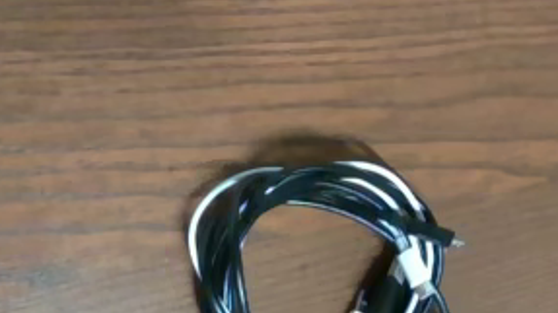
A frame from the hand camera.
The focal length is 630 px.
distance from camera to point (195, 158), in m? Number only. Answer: 0.290
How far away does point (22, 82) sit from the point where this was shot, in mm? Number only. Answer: 262
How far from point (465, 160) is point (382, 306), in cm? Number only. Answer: 9.7
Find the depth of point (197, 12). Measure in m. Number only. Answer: 0.296
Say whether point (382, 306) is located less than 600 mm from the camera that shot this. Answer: yes
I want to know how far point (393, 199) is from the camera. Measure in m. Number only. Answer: 0.308
